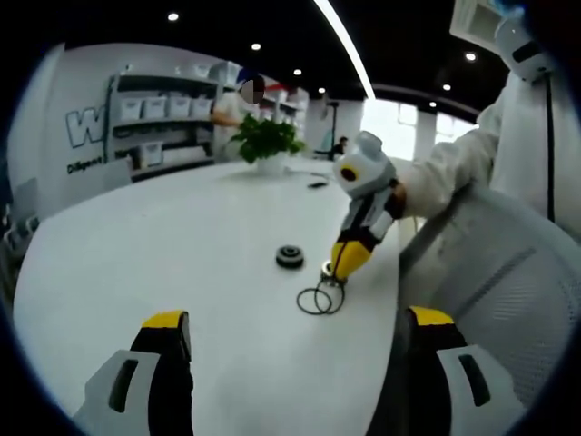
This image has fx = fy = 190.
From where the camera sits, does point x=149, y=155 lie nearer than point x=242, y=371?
no
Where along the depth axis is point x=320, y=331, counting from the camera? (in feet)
0.6 feet
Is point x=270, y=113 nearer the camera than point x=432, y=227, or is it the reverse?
point x=432, y=227
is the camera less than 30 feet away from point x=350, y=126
yes
